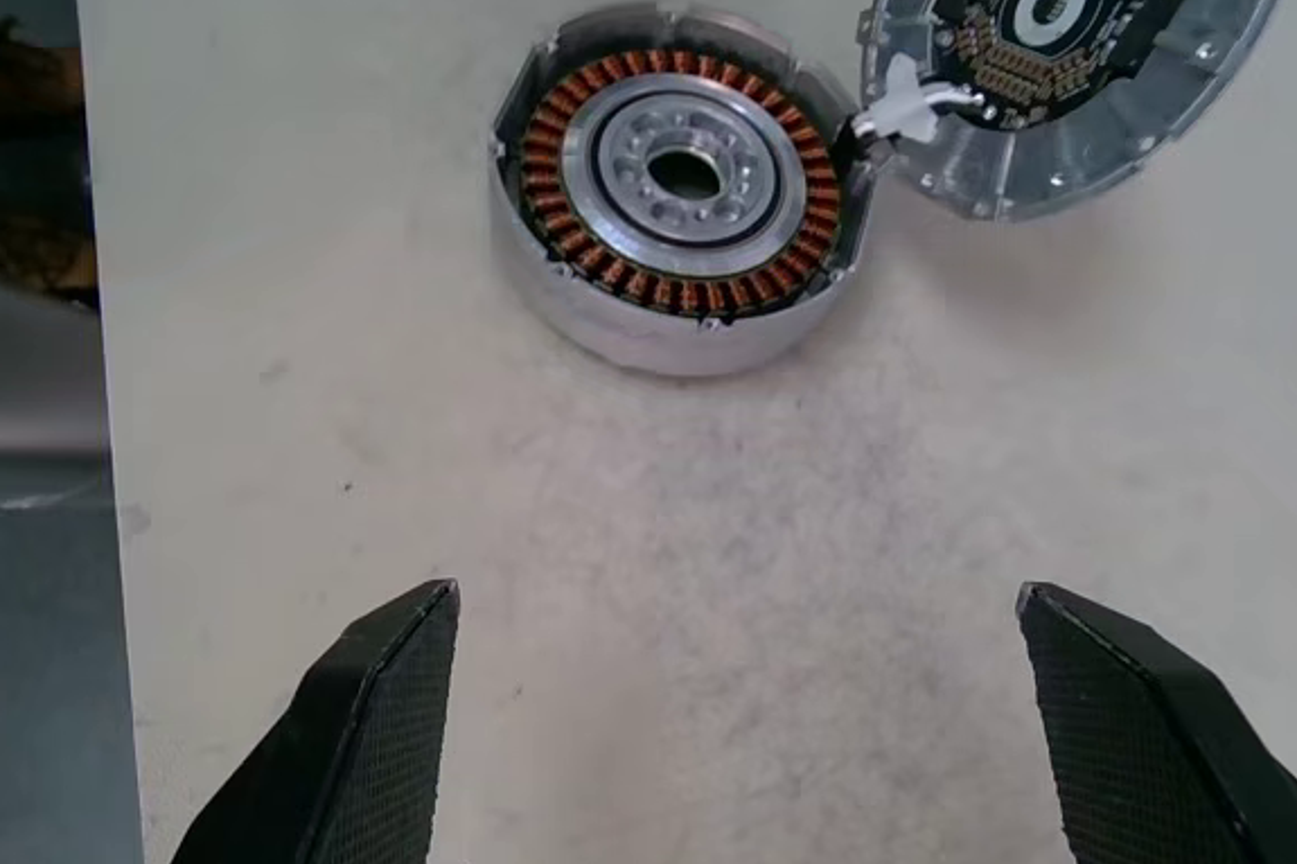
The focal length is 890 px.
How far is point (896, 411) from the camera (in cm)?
21.6
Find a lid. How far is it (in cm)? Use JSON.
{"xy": [1077, 48], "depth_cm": 17.5}
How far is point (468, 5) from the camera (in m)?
0.24
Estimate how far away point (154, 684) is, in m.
0.16
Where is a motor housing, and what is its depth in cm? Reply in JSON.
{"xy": [684, 181], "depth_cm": 20.8}
